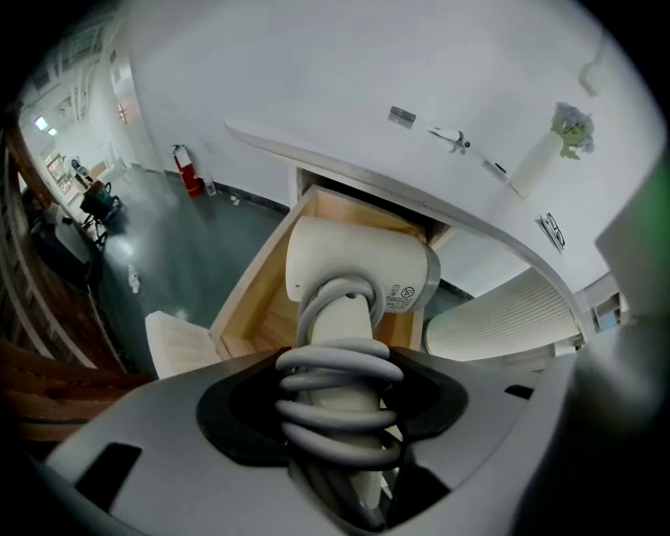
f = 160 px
The vector from pixel <286, 193> to the wooden drawer near <260, 296> has a length of 84 centimetres.
Looking through the camera, the wooden drawer near <260, 296> is about 21 centimetres away.
The camera's distance to pixel <230, 162> comes out to 80 centimetres.
Relative to the camera, pixel <220, 198> sits at a depth of 102 centimetres.
Pixel <466, 350> lies at roughly 58 centimetres from the camera.
Looking through the camera, pixel <432, 322> is about 84 centimetres away.
Between pixel <348, 376> and pixel <286, 193>, the greater distance from the camera belongs to pixel <286, 193>.
